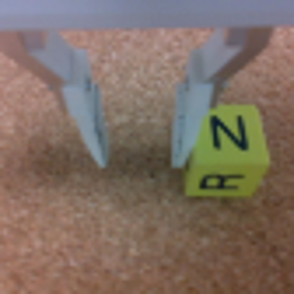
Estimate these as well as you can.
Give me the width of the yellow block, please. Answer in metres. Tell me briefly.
roughly 0.031 m
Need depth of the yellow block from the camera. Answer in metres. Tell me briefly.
0.164 m or so.
